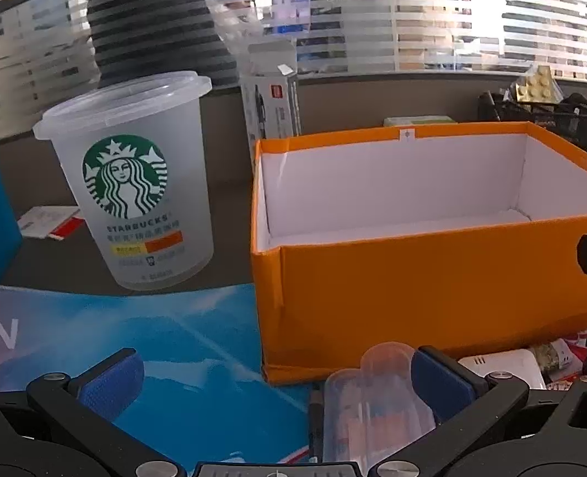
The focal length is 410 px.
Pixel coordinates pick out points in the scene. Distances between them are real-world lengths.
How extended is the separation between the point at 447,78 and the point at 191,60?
345 millimetres

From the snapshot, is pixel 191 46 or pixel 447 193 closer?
pixel 447 193

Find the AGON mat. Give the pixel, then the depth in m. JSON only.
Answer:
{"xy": [58, 339], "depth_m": 0.301}

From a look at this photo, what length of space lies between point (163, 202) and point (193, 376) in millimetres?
142

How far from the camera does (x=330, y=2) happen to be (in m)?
0.462

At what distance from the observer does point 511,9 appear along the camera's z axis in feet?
1.488

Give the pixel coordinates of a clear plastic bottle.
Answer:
(380, 400)

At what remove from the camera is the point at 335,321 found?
0.225 meters

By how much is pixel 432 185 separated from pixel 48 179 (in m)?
0.551

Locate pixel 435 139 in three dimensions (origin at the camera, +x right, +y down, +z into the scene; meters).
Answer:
(0.137, -0.096, 0.373)

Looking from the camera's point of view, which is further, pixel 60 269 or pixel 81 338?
pixel 60 269

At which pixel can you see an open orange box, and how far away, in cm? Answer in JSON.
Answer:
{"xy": [416, 278], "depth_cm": 21.3}

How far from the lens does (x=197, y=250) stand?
0.371m

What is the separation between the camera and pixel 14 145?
0.529 metres

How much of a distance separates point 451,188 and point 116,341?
0.347 metres

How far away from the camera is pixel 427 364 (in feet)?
0.390

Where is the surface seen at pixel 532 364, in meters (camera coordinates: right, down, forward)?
(0.143, 0.074, 0.207)

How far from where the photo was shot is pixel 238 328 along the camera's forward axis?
305 mm

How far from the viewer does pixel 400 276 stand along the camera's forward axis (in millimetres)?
212

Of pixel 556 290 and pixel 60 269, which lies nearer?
pixel 556 290
